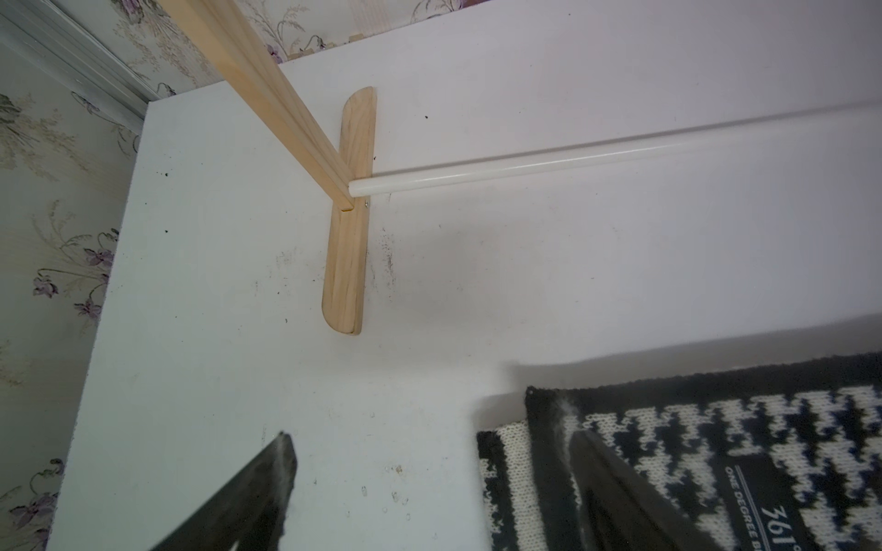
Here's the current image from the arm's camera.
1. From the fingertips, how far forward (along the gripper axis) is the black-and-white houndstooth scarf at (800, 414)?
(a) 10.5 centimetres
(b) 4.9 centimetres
b
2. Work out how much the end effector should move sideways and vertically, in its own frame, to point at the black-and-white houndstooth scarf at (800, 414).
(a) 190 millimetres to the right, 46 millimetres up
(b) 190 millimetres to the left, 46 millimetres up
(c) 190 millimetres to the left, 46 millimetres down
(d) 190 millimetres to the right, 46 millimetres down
d
